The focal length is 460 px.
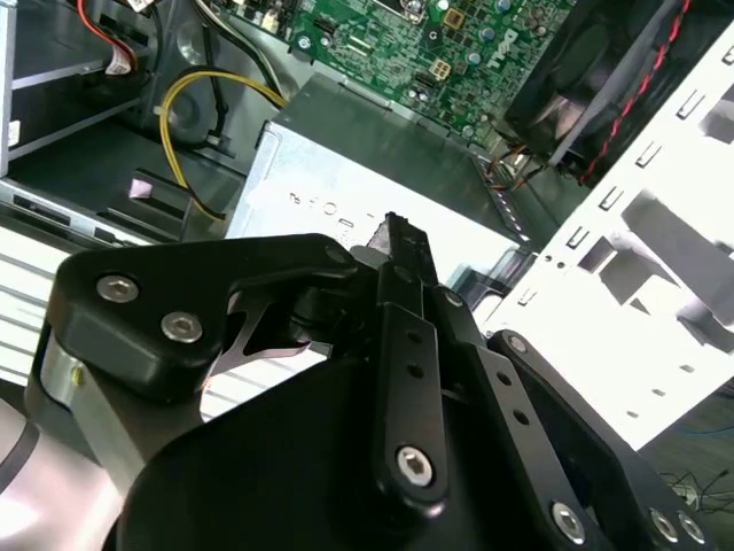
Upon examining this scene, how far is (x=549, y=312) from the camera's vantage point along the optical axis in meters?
0.437

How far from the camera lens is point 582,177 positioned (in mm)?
206

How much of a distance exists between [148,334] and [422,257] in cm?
9.2

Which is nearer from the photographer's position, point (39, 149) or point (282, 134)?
point (282, 134)

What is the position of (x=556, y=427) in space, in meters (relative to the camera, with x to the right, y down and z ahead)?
(0.043, 0.035, 0.102)

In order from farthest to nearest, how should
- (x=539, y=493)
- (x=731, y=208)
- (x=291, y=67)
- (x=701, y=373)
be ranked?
(x=701, y=373) > (x=731, y=208) > (x=291, y=67) > (x=539, y=493)

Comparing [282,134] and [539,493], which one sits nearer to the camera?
[539,493]

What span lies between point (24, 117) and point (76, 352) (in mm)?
209

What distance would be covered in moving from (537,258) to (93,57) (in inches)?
10.67

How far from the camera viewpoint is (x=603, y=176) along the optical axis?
0.646 feet

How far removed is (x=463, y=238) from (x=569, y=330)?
0.916 ft

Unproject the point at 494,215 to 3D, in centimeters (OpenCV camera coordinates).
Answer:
(7.0, -3.1, 24.6)

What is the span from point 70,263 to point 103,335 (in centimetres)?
1.6

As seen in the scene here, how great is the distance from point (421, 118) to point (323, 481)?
31.7 centimetres

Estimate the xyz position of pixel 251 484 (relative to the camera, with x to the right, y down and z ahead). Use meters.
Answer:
(-0.015, 0.028, 0.059)

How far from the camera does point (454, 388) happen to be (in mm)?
100

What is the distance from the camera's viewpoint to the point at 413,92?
0.318 meters

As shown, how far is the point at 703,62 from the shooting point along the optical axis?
0.545ft

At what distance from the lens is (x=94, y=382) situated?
7.2 cm

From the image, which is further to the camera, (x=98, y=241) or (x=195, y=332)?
(x=98, y=241)

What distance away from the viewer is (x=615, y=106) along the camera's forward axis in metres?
0.187

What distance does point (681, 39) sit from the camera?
0.572 feet

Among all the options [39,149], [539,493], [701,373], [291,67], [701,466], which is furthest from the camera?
[701,466]
